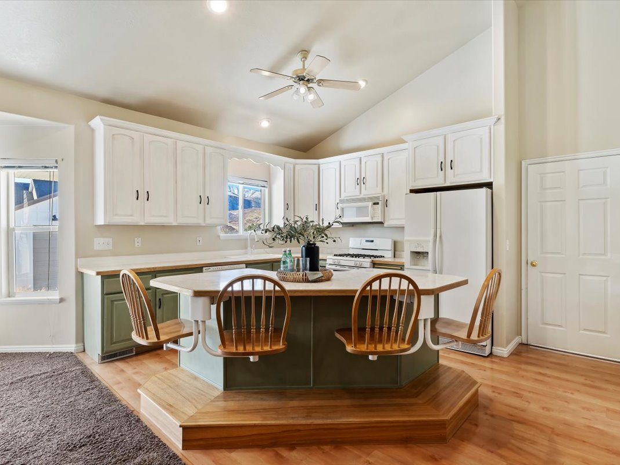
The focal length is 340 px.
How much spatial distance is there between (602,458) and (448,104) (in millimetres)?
3818

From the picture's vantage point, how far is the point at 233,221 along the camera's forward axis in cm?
507

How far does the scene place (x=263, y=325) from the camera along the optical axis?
1.91m

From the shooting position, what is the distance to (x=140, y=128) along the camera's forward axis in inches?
145

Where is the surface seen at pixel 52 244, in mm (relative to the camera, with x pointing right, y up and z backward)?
(-2714, -125, -3577)

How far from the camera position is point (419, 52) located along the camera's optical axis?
13.8 feet

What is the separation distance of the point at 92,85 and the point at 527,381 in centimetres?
495

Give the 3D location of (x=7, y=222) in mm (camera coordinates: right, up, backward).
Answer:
(-3148, 100, -3530)

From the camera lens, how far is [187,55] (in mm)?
3374

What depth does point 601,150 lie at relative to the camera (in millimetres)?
3344

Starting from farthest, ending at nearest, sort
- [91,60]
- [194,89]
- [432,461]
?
1. [194,89]
2. [91,60]
3. [432,461]

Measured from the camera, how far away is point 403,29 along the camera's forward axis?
375 centimetres

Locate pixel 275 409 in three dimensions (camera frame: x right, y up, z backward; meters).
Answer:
(-0.21, -1.09, -2.09)

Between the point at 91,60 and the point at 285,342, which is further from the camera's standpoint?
the point at 91,60

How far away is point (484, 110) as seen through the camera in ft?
13.2

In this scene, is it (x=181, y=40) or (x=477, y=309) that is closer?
(x=477, y=309)

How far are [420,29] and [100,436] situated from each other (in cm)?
469

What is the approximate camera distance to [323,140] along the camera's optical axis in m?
5.84

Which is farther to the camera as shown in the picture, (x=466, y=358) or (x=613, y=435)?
(x=466, y=358)

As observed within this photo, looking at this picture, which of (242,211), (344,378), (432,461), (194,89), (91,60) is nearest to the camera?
(432,461)

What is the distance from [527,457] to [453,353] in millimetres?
1716

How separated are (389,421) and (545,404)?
4.42ft

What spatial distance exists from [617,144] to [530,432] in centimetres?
287
